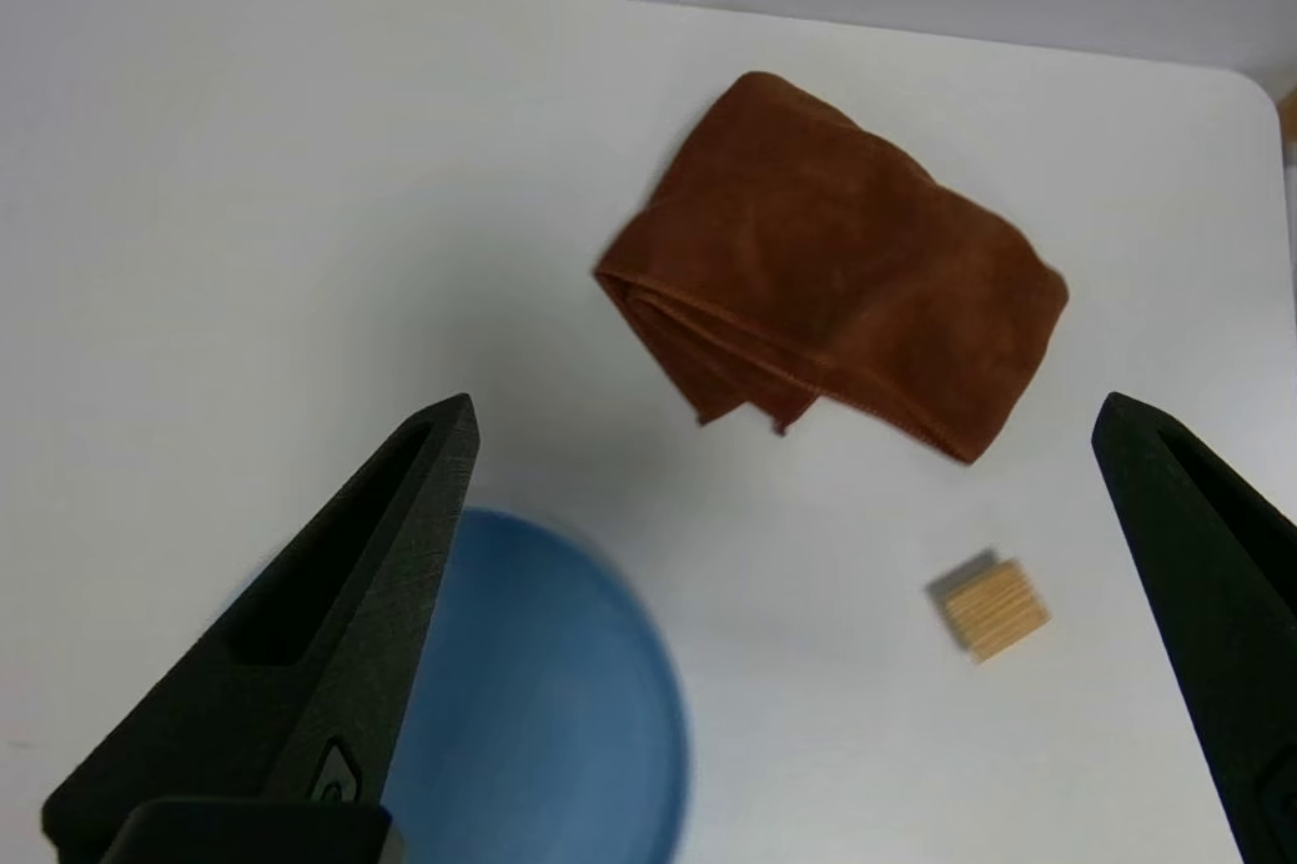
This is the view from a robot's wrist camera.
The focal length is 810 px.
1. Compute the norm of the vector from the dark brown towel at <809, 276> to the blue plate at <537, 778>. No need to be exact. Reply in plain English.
In the real scene, the dark brown towel at <809, 276> and the blue plate at <537, 778> are separated by 24 cm, point to point.
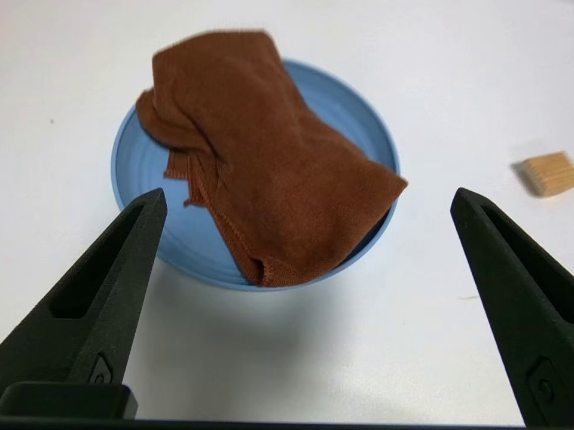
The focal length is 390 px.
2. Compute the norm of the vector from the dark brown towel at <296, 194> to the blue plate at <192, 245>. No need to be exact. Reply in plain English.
In the real scene, the dark brown towel at <296, 194> and the blue plate at <192, 245> are separated by 8 cm, point to point.
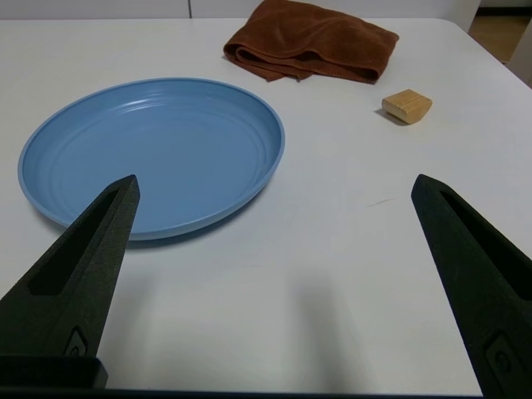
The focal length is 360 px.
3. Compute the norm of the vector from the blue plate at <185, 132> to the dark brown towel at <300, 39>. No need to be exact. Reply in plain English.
In the real scene, the blue plate at <185, 132> and the dark brown towel at <300, 39> are separated by 21 cm, point to point.
